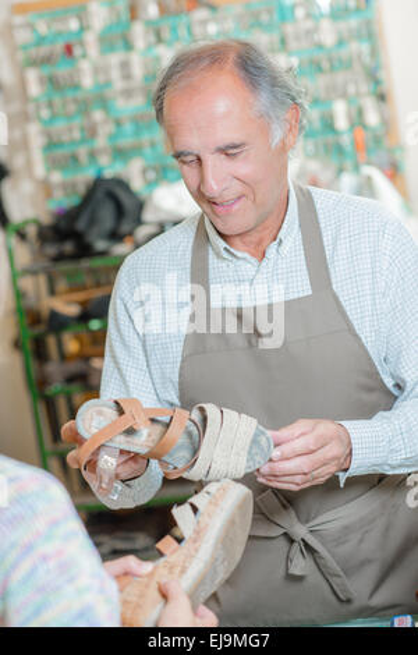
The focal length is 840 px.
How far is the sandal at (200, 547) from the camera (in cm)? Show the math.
Endpoints: (242, 483), (141, 626)
True size ~ 25.2 cm
Size in the image = sqrt((242 - 141)**2 + (626 - 483)**2) = 175 px
Distance from the camera = focal length * true size / size in the image = 840 * 25.2 / 175 = 121.0 cm
